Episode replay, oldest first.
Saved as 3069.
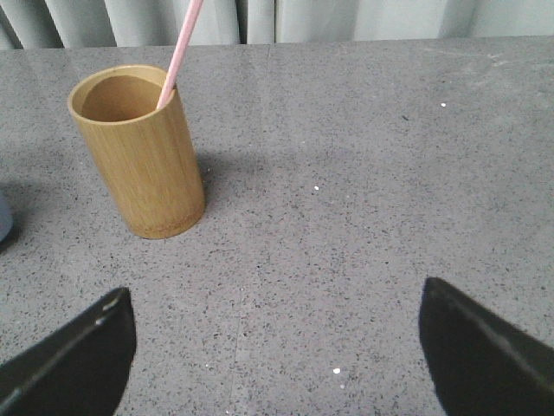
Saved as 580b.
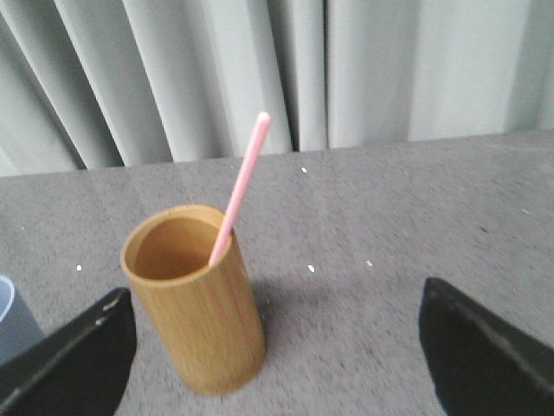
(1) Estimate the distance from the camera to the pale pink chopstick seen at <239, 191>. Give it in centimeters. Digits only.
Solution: 27.3
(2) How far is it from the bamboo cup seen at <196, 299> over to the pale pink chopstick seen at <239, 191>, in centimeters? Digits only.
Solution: 7.4
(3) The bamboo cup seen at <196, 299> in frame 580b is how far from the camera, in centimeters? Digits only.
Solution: 27.4
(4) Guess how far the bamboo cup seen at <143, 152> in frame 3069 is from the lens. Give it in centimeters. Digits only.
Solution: 31.0
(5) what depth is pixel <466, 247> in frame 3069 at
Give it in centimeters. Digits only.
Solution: 36.4
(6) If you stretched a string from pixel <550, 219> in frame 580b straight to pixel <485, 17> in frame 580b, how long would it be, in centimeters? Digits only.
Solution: 24.8
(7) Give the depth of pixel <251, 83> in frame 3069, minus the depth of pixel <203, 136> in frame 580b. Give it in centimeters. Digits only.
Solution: -9.3
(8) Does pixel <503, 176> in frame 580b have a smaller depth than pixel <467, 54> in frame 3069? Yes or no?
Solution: Yes
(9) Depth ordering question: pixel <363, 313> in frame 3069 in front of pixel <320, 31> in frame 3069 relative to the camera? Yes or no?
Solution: Yes
